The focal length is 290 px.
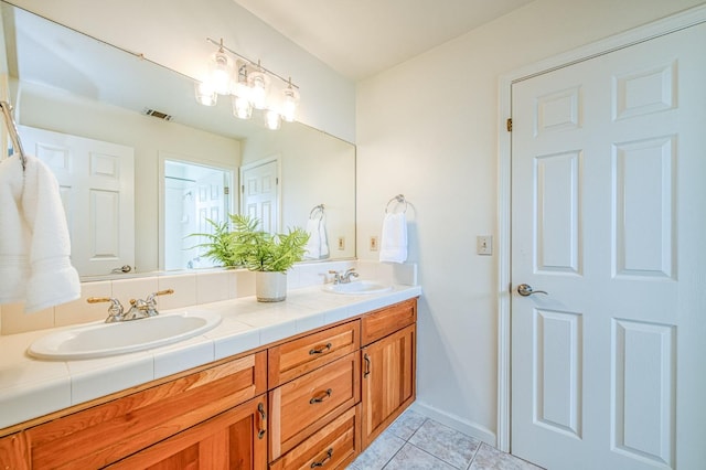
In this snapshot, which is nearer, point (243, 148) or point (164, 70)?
point (164, 70)

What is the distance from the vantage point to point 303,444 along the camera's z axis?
116 centimetres

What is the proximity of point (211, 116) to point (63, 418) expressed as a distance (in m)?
1.32

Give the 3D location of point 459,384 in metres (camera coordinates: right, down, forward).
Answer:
(0.64, 0.90, 1.73)

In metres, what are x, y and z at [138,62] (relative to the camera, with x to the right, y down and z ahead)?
(-0.91, -0.73, 1.23)

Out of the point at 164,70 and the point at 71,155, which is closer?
the point at 71,155

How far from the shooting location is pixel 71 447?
653mm

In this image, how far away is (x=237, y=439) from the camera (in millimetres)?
946

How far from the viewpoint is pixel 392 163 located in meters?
2.05

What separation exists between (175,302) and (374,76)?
77.2 inches

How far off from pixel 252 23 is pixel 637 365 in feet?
8.14

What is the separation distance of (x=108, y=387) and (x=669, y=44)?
2.25m

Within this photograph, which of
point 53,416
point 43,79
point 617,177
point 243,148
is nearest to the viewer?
point 53,416

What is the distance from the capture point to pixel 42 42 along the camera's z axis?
3.41ft

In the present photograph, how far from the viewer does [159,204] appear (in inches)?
51.8

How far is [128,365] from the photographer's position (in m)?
0.72

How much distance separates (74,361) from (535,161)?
1939mm

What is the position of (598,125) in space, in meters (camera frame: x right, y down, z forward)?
(1.12, -0.50, 1.32)

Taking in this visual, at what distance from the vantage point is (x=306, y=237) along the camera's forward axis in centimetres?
156

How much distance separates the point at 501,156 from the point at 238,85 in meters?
1.45

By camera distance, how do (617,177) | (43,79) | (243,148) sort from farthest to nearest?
(243,148) > (617,177) > (43,79)

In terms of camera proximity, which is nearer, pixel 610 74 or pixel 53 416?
pixel 53 416

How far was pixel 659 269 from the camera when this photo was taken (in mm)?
1198
